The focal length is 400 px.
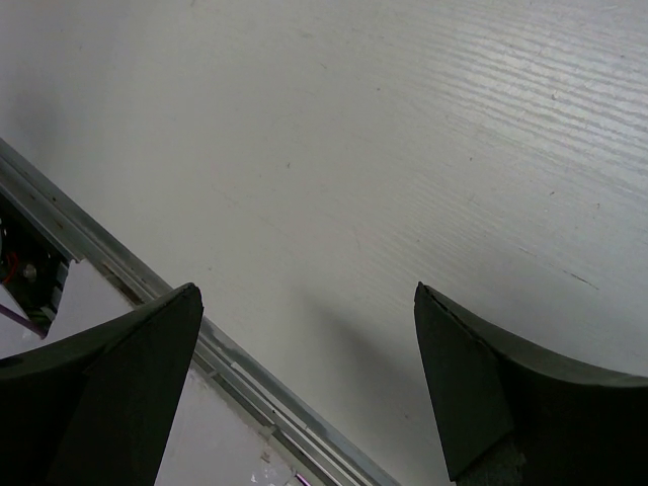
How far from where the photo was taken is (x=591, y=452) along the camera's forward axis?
5.6 centimetres

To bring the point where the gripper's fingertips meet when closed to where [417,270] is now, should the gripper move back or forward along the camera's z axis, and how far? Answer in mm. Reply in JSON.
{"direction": "forward", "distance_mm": 69}

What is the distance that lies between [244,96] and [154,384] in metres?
0.212

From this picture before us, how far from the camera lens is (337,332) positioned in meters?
0.248

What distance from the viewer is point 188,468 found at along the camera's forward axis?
1.050 feet

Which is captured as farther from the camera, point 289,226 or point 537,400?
point 289,226

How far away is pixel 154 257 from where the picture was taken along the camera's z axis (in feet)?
1.077

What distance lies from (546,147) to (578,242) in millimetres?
46

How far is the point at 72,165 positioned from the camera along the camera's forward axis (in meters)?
0.377

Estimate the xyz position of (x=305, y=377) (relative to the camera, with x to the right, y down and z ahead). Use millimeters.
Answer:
(-13, 85, 263)

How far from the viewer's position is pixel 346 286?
24.1 cm

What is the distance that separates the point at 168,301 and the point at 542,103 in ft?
0.594

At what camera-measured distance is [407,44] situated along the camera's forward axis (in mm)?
210

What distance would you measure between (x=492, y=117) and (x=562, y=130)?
31 millimetres

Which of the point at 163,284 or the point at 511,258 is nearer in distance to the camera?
the point at 511,258

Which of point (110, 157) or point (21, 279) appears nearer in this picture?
point (110, 157)

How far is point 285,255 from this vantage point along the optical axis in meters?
0.262

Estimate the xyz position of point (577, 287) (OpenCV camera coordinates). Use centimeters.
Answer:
(11.7, 1.8, 18.2)

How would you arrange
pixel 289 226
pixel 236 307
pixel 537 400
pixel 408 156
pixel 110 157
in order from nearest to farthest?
pixel 537 400 → pixel 408 156 → pixel 289 226 → pixel 236 307 → pixel 110 157

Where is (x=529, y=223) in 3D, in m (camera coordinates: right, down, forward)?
(0.098, -0.012, 0.189)

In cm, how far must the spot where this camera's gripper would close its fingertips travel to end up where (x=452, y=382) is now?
6.2

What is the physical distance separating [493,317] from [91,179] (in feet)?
1.168

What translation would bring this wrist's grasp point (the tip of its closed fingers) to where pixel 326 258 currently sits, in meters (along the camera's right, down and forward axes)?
(0.008, -0.011, 0.098)

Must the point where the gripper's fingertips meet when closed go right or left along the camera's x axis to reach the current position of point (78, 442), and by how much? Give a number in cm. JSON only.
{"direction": "left", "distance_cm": 4.1}

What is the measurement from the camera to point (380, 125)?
0.222 metres

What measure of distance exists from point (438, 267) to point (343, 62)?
0.130 m

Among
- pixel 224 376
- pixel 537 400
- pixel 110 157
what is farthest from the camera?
pixel 110 157
